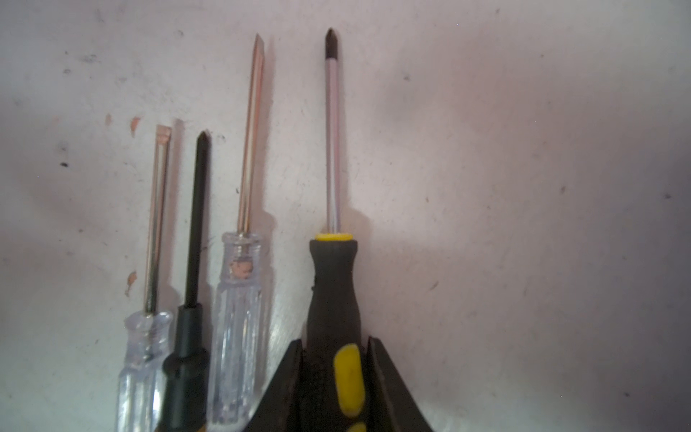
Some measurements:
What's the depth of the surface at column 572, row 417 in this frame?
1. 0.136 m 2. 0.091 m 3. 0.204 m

2

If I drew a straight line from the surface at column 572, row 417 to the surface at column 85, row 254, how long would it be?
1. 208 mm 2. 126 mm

1

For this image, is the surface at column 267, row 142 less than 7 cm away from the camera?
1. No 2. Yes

1

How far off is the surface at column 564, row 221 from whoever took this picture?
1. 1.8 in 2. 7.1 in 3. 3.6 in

3

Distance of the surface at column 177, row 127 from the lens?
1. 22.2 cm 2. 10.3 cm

2

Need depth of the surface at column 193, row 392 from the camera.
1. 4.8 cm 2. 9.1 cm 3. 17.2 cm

2

